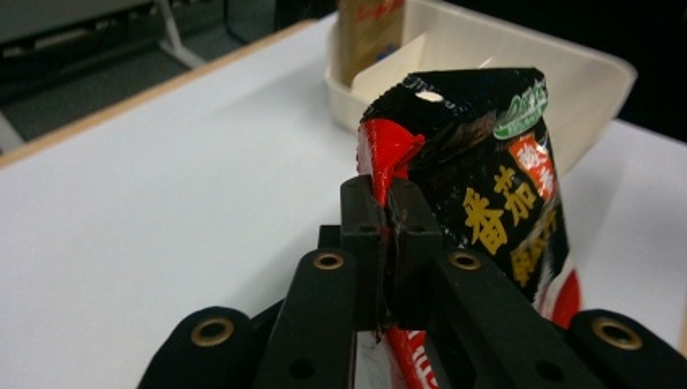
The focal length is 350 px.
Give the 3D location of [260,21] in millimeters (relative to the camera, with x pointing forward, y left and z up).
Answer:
(1997, 478, 988)

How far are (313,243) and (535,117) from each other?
177 millimetres

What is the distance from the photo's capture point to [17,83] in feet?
4.925

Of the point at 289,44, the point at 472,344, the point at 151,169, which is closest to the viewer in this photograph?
the point at 472,344

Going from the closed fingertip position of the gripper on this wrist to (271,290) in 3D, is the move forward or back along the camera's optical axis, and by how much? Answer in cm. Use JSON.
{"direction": "forward", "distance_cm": 13.4}

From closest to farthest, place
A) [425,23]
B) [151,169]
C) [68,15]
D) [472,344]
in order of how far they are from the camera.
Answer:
[472,344]
[151,169]
[425,23]
[68,15]

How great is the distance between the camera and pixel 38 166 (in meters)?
0.316

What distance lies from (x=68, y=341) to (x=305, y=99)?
0.982ft

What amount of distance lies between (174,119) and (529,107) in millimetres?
341

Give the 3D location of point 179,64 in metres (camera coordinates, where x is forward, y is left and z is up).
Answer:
(1.665, 0.784, 0.624)

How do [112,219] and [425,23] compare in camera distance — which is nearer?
[112,219]

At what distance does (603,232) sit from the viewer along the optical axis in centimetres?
29.1

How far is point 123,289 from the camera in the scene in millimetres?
244

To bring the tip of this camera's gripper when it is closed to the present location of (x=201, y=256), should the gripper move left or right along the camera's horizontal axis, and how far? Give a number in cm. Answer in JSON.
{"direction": "left", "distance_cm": 11.6}

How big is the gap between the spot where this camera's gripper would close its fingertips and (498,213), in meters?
0.050

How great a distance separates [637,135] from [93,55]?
6.861ft

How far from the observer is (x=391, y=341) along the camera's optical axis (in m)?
0.090

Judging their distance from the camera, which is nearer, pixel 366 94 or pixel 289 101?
pixel 366 94

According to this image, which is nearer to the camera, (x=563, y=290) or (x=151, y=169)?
(x=563, y=290)

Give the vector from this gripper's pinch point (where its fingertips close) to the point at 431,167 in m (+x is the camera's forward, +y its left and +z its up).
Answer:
(0.006, -0.020, 0.017)

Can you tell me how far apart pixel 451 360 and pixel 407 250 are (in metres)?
0.023

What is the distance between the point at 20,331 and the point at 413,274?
27.3cm

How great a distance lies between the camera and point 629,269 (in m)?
0.269

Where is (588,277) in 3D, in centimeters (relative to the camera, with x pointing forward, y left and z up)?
(26.3, -18.5, -6.2)

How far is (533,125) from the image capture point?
0.510 ft

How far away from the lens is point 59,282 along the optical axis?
24.5 cm

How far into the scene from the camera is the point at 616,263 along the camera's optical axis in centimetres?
27.2
